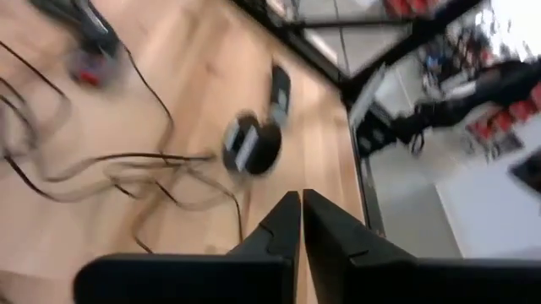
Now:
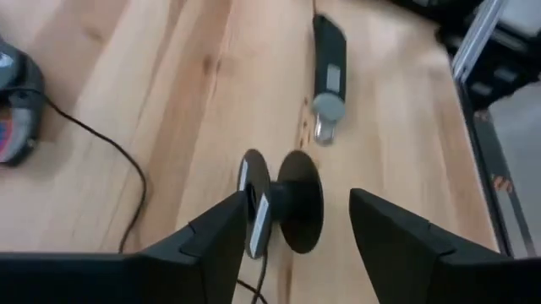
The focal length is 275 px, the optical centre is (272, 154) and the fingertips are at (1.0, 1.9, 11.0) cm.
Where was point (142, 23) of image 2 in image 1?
[171, 32]
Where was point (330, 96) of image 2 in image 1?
[280, 110]
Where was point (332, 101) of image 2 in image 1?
[280, 113]
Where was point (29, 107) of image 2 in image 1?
[114, 58]
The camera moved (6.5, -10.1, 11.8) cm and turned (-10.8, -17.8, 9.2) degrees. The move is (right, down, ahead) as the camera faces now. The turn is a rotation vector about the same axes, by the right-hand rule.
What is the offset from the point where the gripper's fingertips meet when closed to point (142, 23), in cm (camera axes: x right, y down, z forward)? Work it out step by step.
Match in image 1: (171, 32)
Lens distortion: small
Corrected for the turn = (171, 32) rotated by (10.8, 17.8, -9.2) degrees = (233, -12)
Parallax in x = 233 - 142 = 91 px
Pixels from centre = 233 - 272 = -39 px
Depth = (focal length × move right - pixels from centre × move ahead) / parallax = (275 × 6.5 - (-39) × 11.8) / 91 = (1787.5 - (-460.2)) / 91 = 2247.7 / 91 = 24.7 cm
Right of the camera ≈ -11.8 cm
Down from the camera ≈ -11.9 cm
Offset = (right, down, depth) - fingertips = (-11.8, -11.9, 24.7) - (1.0, 1.9, 11.0) = (-12.8, -13.8, 13.7) cm
Between the fingers? no
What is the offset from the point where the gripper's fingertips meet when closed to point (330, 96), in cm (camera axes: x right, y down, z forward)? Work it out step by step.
Match in image 1: (280, 110)
Lens distortion: small
Corrected for the turn = (280, 110) rotated by (10.8, 17.8, -9.2) degrees = (359, 42)
Parallax in y = 42 - 96 = -54 px
Pixels from centre = 42 - 154 = -112 px
Depth = (focal length × move down - pixels from centre × move ahead) / parallax = (275 × (-10.1) - (-112) × 11.8) / (-54) = (-2777.5 - (-1321.6)) / (-54) = -1455.9 / (-54) = 27.0 cm
Right of the camera = (x - centre x) × depth / focal length = (330 - 272) × 27.0 / 275 = 5.7 cm
Down from the camera = (y - centre y) × depth / focal length = (96 - 154) × 27.0 / 275 = -5.7 cm
Offset = (right, down, depth) - fingertips = (5.7, -5.7, 27.0) - (1.0, 1.9, 11.0) = (4.7, -7.6, 16.0) cm
Between the fingers? no
